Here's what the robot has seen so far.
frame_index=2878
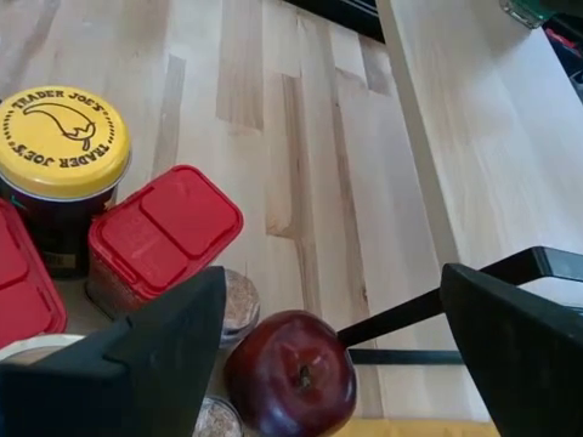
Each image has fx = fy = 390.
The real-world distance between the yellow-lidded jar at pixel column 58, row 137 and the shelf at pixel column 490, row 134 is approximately 0.215 meters.
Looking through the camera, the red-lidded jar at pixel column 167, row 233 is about 0.181 meters away.
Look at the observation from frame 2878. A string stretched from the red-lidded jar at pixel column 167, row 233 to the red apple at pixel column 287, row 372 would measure 0.087 meters.
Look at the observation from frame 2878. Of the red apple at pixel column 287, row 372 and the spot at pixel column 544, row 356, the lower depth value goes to the spot at pixel column 544, row 356.
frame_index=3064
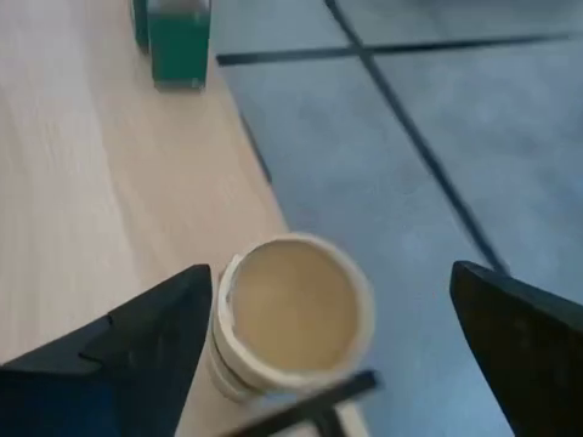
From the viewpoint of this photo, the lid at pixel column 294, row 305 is 0.161 meters away.
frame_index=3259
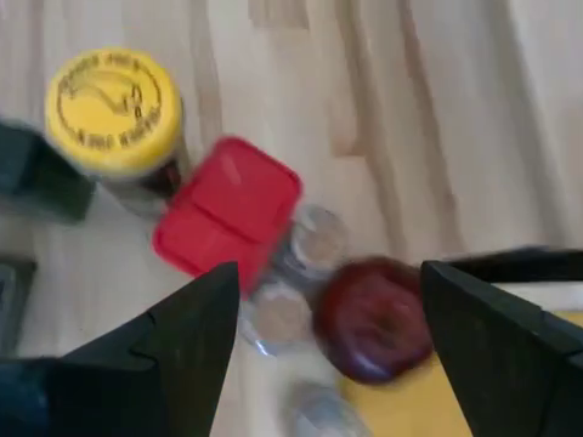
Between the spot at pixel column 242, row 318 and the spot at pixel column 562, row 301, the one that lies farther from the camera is the spot at pixel column 562, row 301.
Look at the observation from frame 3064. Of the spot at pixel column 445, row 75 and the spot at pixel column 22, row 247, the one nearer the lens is the spot at pixel column 22, row 247.
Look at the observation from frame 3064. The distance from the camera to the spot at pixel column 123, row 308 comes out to 0.078 meters.
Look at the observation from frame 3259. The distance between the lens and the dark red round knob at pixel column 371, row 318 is 0.192 meters.
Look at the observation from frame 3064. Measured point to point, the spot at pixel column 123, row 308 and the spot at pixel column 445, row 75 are 2.210 meters apart.
